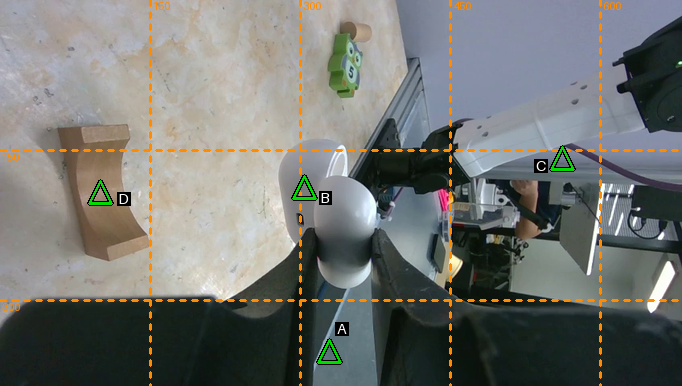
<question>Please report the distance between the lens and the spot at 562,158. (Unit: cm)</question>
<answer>about 79.7 cm</answer>
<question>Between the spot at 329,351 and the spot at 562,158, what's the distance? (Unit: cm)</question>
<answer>about 68.3 cm</answer>
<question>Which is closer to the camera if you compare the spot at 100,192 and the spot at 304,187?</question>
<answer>the spot at 304,187</answer>
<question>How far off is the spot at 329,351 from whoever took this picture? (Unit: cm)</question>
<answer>about 47.1 cm</answer>
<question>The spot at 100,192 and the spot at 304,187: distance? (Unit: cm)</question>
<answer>about 14.3 cm</answer>
